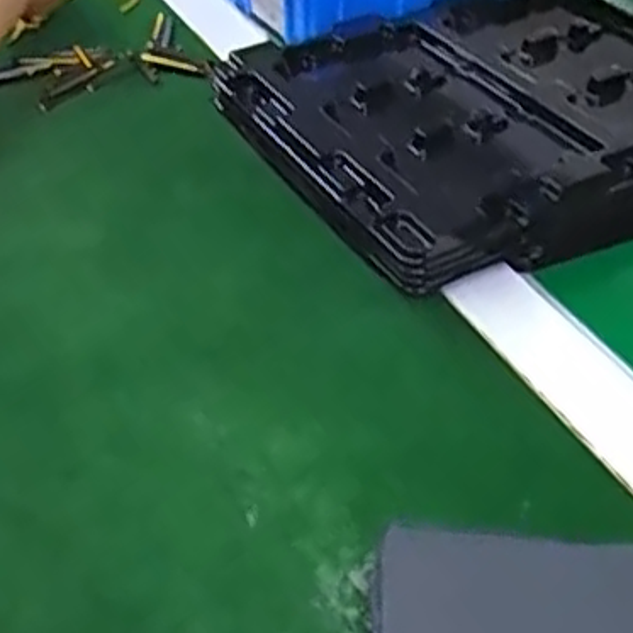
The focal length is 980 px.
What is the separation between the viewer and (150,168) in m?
0.525

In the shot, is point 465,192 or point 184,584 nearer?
point 184,584

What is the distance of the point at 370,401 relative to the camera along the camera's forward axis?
16.14 inches

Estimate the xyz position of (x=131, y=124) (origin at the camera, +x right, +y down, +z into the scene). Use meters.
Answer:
(-0.109, -0.113, 0.573)

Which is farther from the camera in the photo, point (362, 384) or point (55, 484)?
point (362, 384)

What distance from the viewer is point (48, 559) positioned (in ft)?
1.158

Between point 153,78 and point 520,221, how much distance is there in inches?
10.81

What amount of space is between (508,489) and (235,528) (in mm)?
104

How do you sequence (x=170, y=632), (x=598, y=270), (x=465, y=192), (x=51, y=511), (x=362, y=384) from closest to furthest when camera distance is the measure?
(x=170, y=632)
(x=51, y=511)
(x=362, y=384)
(x=465, y=192)
(x=598, y=270)

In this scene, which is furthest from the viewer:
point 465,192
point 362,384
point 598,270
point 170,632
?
point 598,270

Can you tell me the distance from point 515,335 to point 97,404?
0.186 metres

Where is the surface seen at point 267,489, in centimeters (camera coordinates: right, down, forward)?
(-1.9, 6.5, 37.4)

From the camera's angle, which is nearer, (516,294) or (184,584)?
(184,584)

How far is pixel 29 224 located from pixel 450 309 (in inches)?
8.54

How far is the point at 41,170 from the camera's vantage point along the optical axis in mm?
539

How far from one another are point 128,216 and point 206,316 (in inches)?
3.46

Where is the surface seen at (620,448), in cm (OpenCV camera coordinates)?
(12.1, 5.2, 39.4)

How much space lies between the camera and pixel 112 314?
44.3 centimetres

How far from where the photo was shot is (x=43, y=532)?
36.1cm

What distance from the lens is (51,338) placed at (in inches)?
16.80

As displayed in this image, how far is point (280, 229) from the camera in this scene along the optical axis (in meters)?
0.480

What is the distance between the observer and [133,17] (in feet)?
2.259

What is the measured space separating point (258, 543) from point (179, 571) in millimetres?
30
